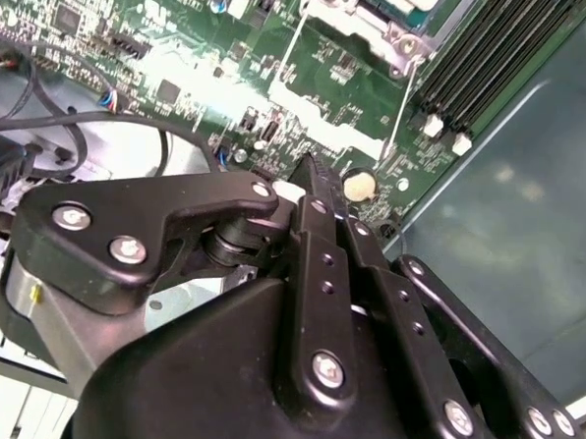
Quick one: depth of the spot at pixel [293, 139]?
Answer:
Looking through the camera, the spot at pixel [293, 139] is about 9.0 in away.
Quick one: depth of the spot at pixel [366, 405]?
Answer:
Looking through the camera, the spot at pixel [366, 405] is about 2.9 in away.
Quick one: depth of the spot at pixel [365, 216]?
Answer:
Looking through the camera, the spot at pixel [365, 216] is about 10.2 in away.
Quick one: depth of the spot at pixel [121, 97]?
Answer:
Looking through the camera, the spot at pixel [121, 97] is about 8.5 in away.
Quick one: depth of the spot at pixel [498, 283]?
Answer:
Looking through the camera, the spot at pixel [498, 283] is about 11.1 in away.
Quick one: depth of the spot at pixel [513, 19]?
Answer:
Looking through the camera, the spot at pixel [513, 19] is about 7.6 in away.
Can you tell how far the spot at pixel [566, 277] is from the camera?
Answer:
The z-distance from the camera to the spot at pixel [566, 277] is 11.1 in.
